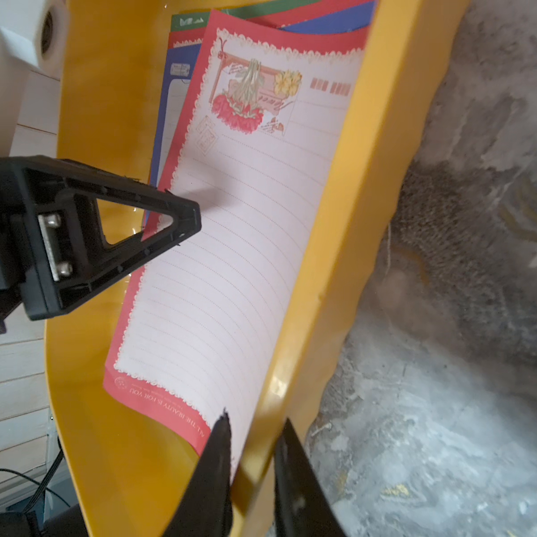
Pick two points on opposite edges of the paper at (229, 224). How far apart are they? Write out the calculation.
True size ≈ 23.2 cm
Edges: (169, 427), (287, 32)
Size in the image = sqrt((287 - 169)^2 + (427 - 32)^2) = 412 px
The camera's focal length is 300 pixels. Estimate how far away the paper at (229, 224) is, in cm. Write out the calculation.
Distance = focal length * true size / size in the image = 300 * 23.2 / 412 = 16.9 cm
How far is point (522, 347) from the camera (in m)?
0.097
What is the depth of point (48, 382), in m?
0.261
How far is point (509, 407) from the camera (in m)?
0.099
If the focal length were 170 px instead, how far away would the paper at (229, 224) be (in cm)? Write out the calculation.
Distance = focal length * true size / size in the image = 170 * 23.2 / 412 = 9.6 cm
